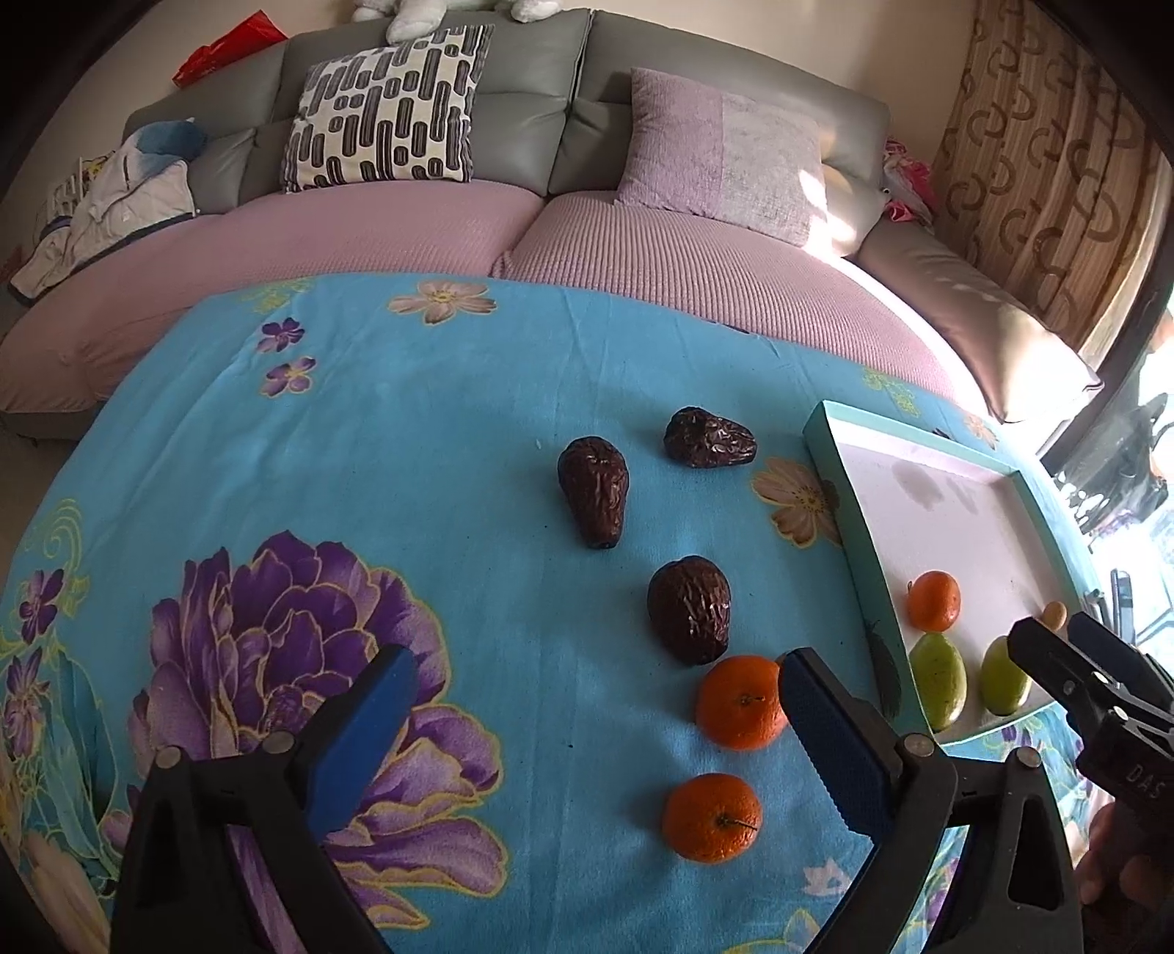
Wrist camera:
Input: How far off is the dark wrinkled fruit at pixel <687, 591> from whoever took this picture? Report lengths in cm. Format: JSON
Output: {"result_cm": 17.3}
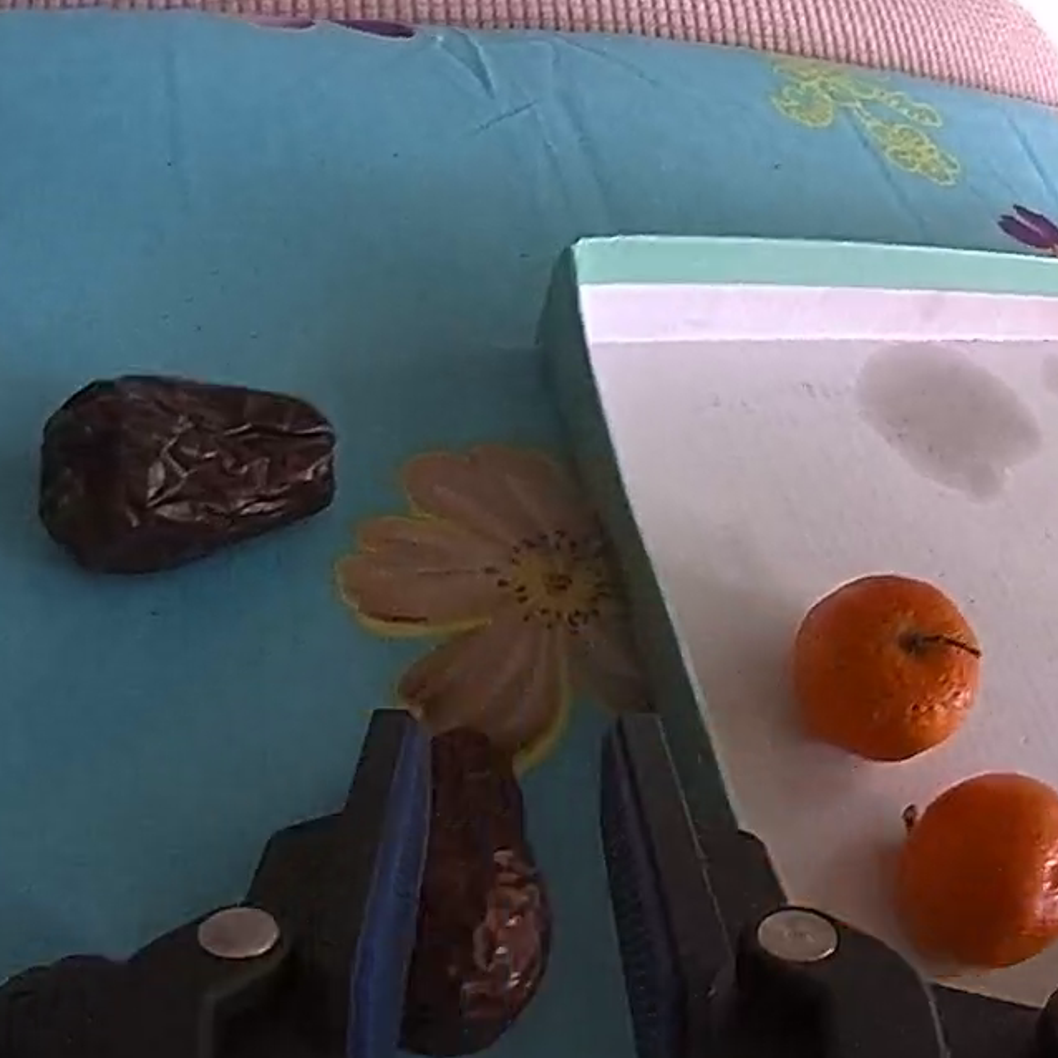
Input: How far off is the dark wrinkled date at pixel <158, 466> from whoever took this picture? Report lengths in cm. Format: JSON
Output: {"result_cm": 16.7}
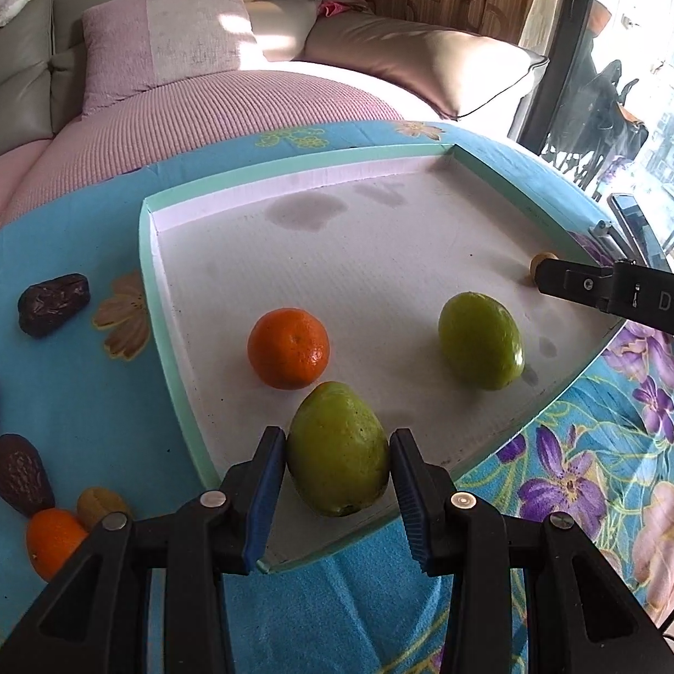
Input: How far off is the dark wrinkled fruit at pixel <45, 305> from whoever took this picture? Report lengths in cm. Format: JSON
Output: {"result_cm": 15.0}
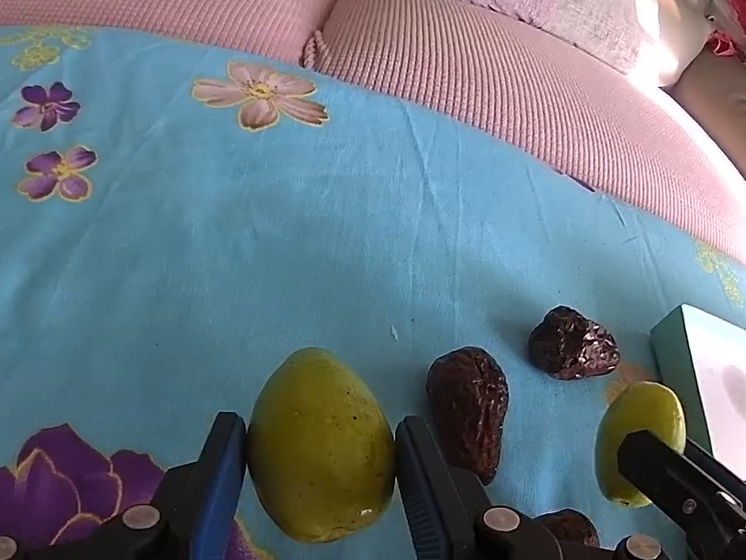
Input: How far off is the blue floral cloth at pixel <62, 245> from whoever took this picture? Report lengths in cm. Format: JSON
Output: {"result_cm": 19.2}
